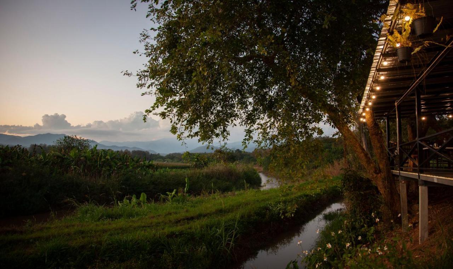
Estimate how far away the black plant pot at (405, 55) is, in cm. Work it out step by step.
Edge pixels: (395, 51), (412, 51)
Real size ≈ 23.9 cm
Size in pixels = 412 - 395 = 17 px
Focal length ≈ 270 px
Depth = focal length × real size / size in pixels = 270 × 23.9 / 17 = 379.6 cm
